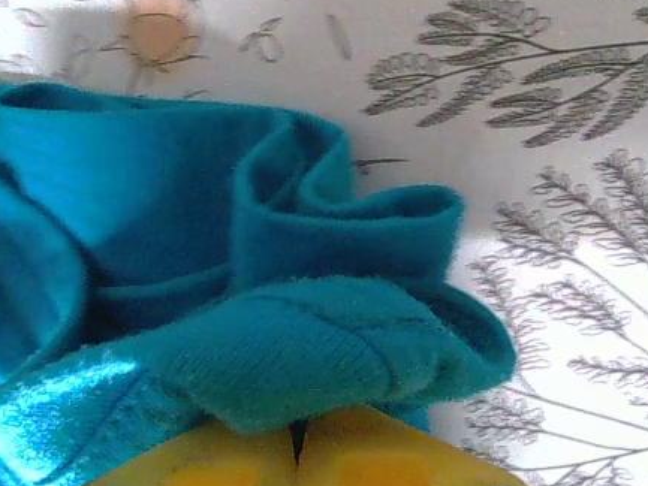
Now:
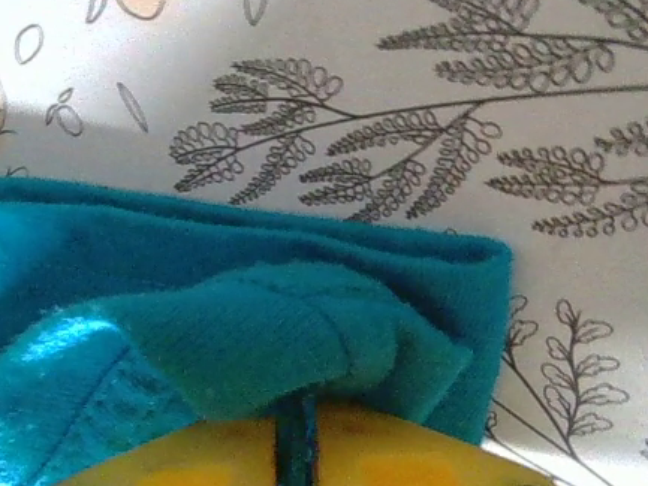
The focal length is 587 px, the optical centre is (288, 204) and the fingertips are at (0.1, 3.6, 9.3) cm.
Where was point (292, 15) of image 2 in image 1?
out of view
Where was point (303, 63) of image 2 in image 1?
[516, 4]
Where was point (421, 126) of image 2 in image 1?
[614, 60]
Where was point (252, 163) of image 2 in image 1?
[448, 90]
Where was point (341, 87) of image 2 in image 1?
[548, 25]
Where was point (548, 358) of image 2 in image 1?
out of view
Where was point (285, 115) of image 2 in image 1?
[490, 48]
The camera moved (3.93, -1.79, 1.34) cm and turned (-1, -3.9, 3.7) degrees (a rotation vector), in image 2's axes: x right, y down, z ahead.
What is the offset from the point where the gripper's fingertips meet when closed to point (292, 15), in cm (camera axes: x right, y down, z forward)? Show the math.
Same point in image 1: out of view, so can't triangulate
Depth: about 7.6 cm
Right of the camera = (x - centre x) * depth / focal length = (292 - 288) * 7.6 / 587 = 0.1 cm
Down from the camera = (y - centre y) * depth / focal length = (15 - 204) * 7.6 / 587 = -2.4 cm
Offset = (right, down, depth) - fingertips = (0.1, -2.4, 7.6) - (0.1, 3.6, 9.3) = (0.0, -6.0, -1.7) cm
Between the fingers? no
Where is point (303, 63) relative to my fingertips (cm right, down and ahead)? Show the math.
Same point in image 1: (516, 4)
Lens distortion: small
Without the rotation = (516, 4) rotated by (1, 3.9, -3.7) degrees = (551, -30)
Disparity in x = 551 - 303 = 248 px
Pixels from centre = 551 - 288 = 263 px
Depth = (focal length * move right - pixels from centre * move ahead) / disparity = (587 * 3.93 - 263 * 1.34) / 248 = (2306.91 - 352.42) / 248 = 1954.49 / 248 = 7.9 cm
Right of the camera = (x - centre x) * depth / focal length = (303 - 288) * 7.9 / 587 = 0.2 cm
Down from the camera = (y - centre y) * depth / focal length = (63 - 204) * 7.9 / 587 = -1.9 cm
Offset = (right, down, depth) - fingertips = (0.2, -1.9, 7.9) - (0.1, 3.6, 9.3) = (0.1, -5.5, -1.4) cm
Between the fingers? no
